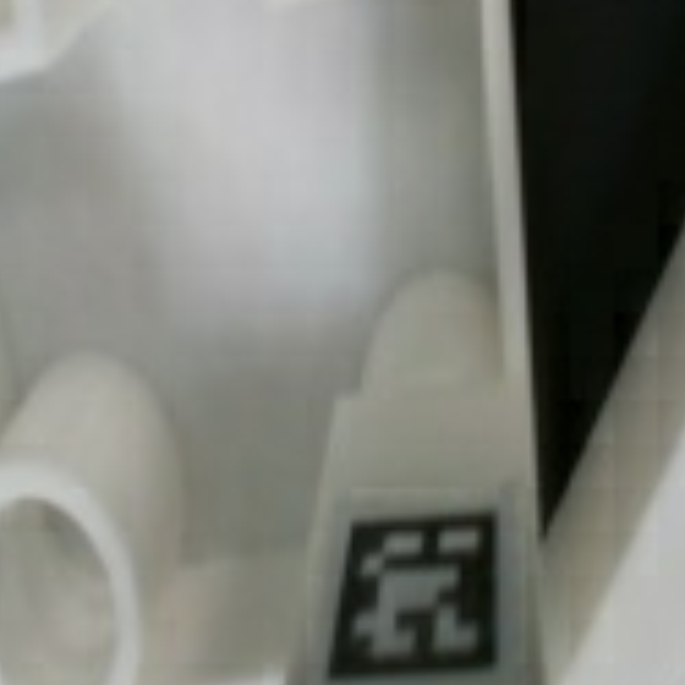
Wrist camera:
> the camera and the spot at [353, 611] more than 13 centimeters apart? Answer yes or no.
no
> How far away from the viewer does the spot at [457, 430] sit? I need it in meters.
0.119 meters
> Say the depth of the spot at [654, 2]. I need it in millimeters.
143 millimeters
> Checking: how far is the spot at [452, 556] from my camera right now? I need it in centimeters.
10.4 centimeters
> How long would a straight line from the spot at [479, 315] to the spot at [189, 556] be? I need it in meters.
0.064 meters
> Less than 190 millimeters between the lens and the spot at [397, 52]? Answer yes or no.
yes
